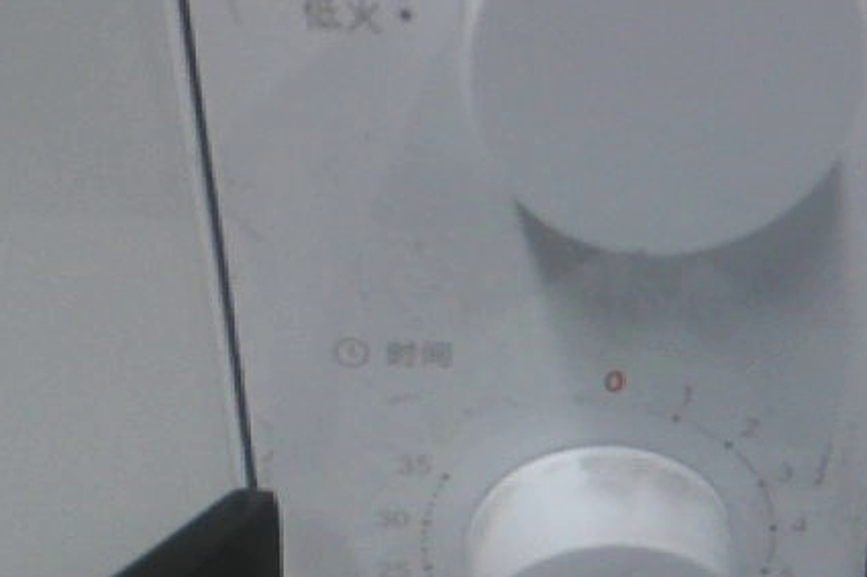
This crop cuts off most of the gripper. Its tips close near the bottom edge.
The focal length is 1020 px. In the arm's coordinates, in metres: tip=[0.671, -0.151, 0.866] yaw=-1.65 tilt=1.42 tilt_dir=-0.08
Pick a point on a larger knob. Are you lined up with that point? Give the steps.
Larger knob: at (666, 56)
Where the gripper would land if lowered vertically: (586, 569)
Error right in the picture ≈ 0.002 m
Error up in the picture ≈ 0.000 m
Picture right, in the arm's axes = (cos(yaw), sin(yaw)) = (cos(-1.65), sin(-1.65)) = (-0.079, -0.997)
Picture up, in the arm's axes = (-sin(yaw), cos(yaw)) = (0.997, -0.079)
Move = error right × picture right + error up × picture up = 0.002 × (-0.079, -0.997) + 0.000 × (0.997, -0.079) = (0.000, -0.002) m
Target = tip + move = (0.671, -0.151) + (0.000, -0.002) = (0.671, -0.153) m
Distance to move = √(0.000² + (-0.002)²) = 0.002 m
Lined up (within 0.02 m)? 0.002 < 0.02, so yes
